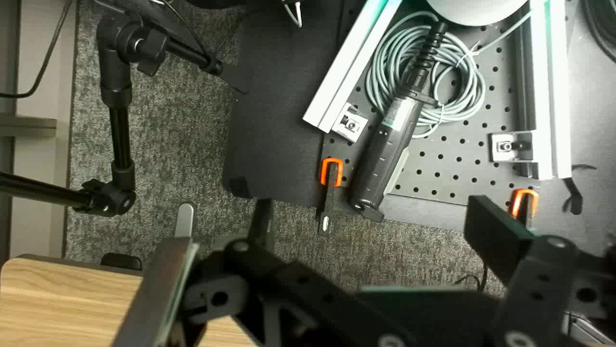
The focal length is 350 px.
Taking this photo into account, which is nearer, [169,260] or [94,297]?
[169,260]

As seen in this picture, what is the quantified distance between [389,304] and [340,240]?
1282 mm

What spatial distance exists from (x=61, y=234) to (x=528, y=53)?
5.239 feet

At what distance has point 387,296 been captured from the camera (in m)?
0.091

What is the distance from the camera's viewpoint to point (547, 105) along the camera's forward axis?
0.450 m

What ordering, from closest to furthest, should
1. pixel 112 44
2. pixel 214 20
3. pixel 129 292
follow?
pixel 112 44 → pixel 129 292 → pixel 214 20

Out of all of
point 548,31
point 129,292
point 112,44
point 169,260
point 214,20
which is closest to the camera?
point 169,260

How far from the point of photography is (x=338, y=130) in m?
0.486

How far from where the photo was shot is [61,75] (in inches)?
52.11

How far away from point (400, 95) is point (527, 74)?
169 millimetres

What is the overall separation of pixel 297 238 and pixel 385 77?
0.957 meters

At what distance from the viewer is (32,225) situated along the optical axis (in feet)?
4.505

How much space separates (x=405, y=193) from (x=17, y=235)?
5.109ft

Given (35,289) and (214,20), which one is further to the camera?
(214,20)

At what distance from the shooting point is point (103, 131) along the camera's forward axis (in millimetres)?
1358

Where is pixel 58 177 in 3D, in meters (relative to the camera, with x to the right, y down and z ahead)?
(-0.957, 0.015, 1.360)

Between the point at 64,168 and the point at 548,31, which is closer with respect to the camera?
the point at 548,31

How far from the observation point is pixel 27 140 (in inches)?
52.98

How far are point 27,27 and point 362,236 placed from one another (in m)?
1.460

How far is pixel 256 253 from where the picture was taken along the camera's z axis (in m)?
0.109

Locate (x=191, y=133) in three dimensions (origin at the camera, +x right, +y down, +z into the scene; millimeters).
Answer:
(-438, -152, 1340)

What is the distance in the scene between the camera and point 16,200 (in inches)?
53.83

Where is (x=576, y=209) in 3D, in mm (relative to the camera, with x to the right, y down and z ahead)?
(373, 49, 489)
